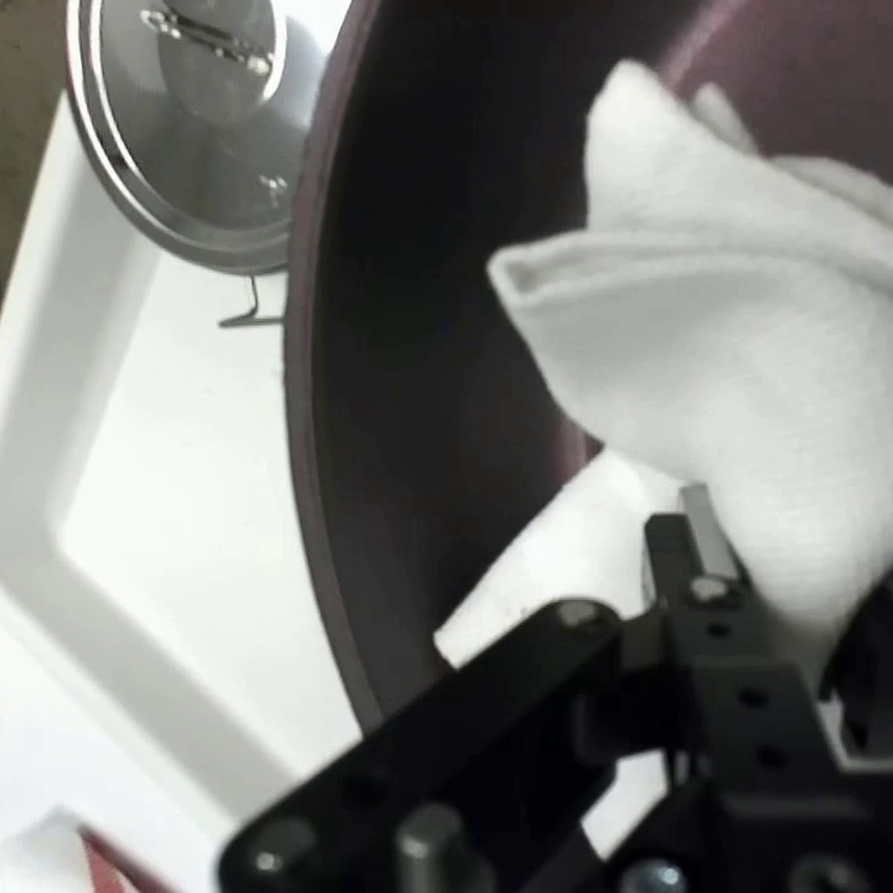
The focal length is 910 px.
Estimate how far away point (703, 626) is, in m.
0.114
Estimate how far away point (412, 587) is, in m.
0.210
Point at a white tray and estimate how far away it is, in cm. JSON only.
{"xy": [124, 525], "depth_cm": 30.9}
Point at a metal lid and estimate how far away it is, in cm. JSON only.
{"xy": [196, 70], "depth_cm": 20.7}
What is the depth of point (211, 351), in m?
0.277
